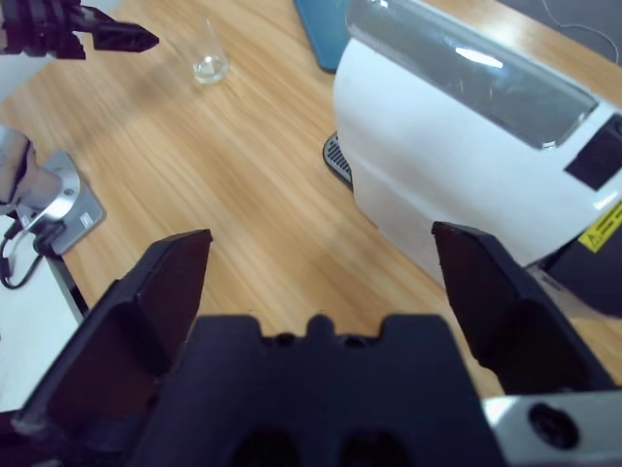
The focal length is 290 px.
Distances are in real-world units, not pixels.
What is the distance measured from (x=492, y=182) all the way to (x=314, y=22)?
1.677ft

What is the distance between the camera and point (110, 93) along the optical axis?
1.810 ft

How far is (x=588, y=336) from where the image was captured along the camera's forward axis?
0.31 metres

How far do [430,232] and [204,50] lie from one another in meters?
0.48

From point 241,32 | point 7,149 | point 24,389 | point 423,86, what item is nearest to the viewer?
point 423,86

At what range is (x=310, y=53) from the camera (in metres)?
0.50

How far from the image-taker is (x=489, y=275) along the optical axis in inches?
3.28

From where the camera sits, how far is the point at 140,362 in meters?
0.08

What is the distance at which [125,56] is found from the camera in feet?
1.90

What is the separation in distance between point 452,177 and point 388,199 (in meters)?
0.10

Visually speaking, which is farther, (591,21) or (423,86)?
(591,21)

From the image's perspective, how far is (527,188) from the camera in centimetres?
16.0

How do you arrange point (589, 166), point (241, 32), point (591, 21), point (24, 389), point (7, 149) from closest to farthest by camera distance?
point (589, 166) → point (7, 149) → point (24, 389) → point (241, 32) → point (591, 21)

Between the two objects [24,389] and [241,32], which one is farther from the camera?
[241,32]

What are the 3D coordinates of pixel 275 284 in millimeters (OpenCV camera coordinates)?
(-58, 50, 384)

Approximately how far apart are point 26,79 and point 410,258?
0.92 m

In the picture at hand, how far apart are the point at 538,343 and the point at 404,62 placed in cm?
18.2

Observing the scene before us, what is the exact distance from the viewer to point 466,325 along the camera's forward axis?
9.4cm

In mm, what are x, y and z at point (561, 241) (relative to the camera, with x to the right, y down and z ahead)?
(136, -3, 161)

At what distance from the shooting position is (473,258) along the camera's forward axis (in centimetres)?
9.1

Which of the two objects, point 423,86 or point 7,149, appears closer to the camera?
point 423,86

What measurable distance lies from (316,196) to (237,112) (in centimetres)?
21.3

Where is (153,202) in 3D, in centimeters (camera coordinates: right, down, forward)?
(-26.3, -7.0, 45.6)
